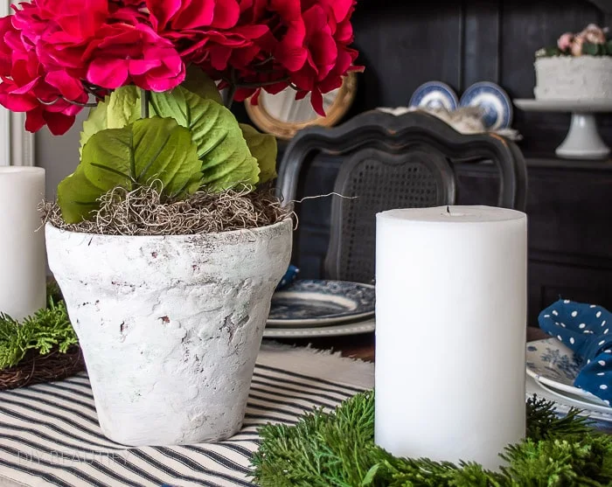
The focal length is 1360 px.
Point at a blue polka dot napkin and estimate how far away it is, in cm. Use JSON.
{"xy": [584, 342], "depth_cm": 115.9}
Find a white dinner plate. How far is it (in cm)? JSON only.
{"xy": [322, 330], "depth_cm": 125.3}
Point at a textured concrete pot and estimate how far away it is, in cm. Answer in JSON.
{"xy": [170, 324], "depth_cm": 96.7}
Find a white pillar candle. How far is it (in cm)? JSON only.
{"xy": [451, 332], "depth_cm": 82.4}
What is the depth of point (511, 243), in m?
0.823
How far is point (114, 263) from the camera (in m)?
0.944
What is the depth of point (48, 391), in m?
1.114
